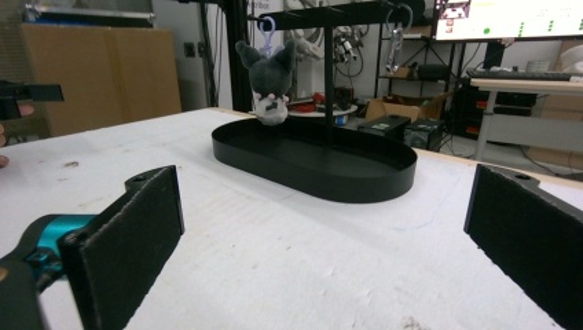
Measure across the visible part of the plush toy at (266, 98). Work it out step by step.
Actual size ≈ 10.5 cm
Edge pixels: (265, 54), (267, 125)
Apparent size = √((267 - 265)² + (125 - 54)²) = 71 px
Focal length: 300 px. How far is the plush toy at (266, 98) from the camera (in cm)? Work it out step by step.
Depth = focal length × actual size / apparent size = 300 × 10.5 / 71 = 44.4 cm
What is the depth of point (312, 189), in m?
0.317
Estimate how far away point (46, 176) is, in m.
0.376
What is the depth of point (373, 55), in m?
3.220
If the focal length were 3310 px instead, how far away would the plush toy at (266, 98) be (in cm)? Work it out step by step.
Depth = focal length × actual size / apparent size = 3310 × 10.5 / 71 = 489.5 cm
